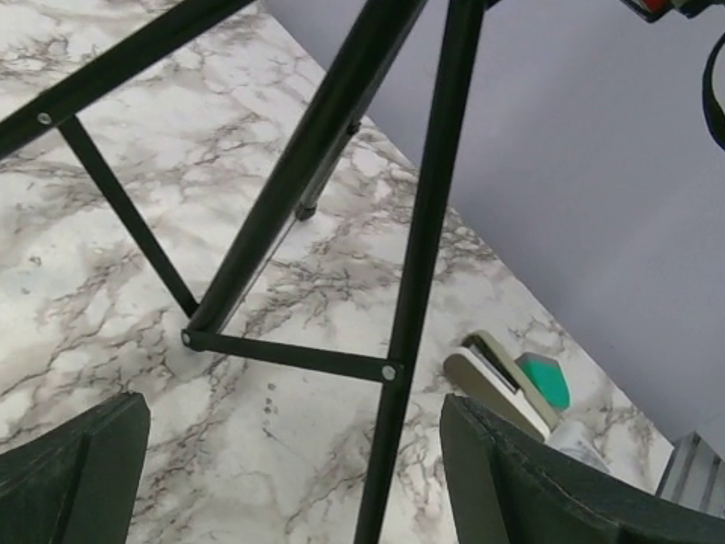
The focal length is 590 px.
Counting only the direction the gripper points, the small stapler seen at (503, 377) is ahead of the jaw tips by 8 in.
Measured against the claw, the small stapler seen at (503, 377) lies right.
